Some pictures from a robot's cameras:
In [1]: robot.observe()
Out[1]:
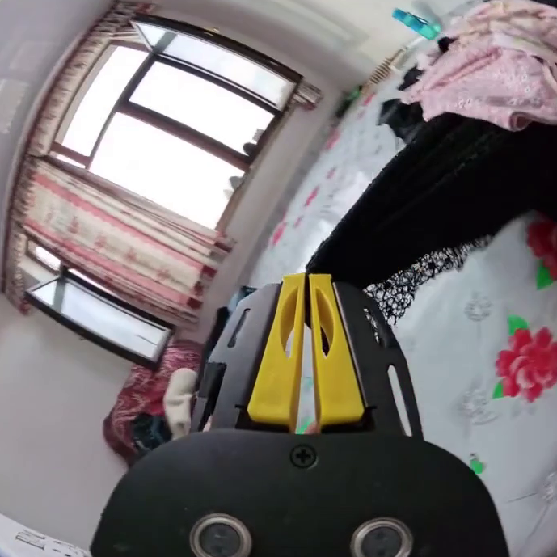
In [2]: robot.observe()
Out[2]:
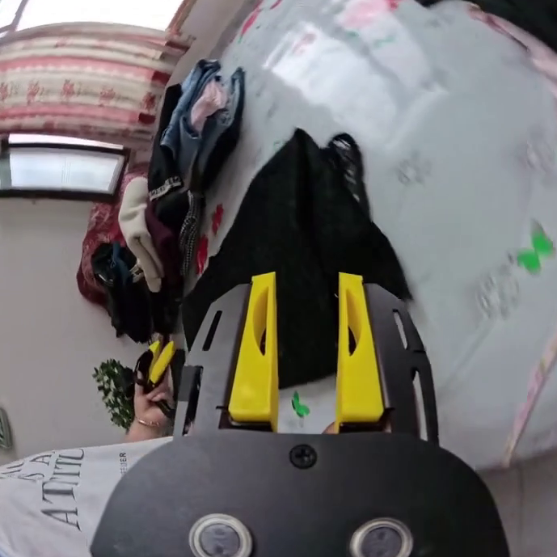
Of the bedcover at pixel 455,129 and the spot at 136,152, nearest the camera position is the bedcover at pixel 455,129.
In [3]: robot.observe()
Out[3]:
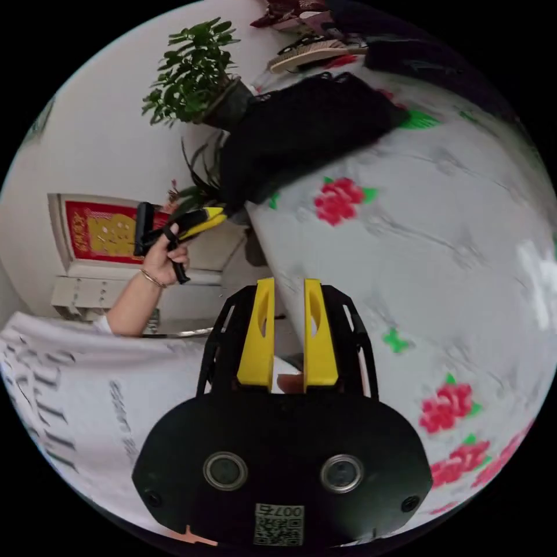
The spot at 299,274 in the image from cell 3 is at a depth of 1.0 feet.
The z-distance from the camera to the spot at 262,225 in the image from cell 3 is 1.2 feet.
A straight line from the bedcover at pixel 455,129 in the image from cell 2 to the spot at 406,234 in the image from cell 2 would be 0.4 feet long.
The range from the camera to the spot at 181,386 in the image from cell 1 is 3.0 feet.
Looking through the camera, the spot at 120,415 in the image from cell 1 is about 4.2 feet away.
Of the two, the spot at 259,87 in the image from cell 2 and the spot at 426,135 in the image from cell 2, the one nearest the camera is the spot at 426,135 in the image from cell 2.
